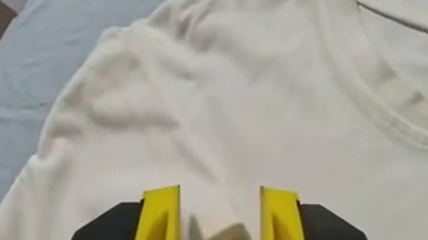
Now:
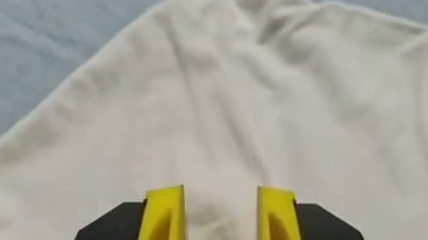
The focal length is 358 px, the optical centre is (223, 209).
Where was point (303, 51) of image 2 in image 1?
[209, 37]
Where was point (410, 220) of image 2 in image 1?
[336, 139]
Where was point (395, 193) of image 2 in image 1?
[315, 121]
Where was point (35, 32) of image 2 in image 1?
[14, 110]
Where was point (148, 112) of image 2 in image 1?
[103, 136]
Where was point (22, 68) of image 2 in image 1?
[11, 141]
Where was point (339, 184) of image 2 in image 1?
[264, 133]
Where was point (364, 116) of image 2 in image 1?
[272, 68]
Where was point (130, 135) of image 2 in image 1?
[94, 159]
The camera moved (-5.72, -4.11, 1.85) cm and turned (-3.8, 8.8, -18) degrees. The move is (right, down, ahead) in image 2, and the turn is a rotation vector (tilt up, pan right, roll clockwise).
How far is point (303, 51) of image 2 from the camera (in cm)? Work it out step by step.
In image 1: (209, 37)
Lens distortion: too large to triangulate
Depth by eye ≈ 22.1 cm
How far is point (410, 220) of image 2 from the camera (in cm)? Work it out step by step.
In image 1: (336, 139)
Lens distortion: too large to triangulate
Depth by eye ≈ 17.9 cm
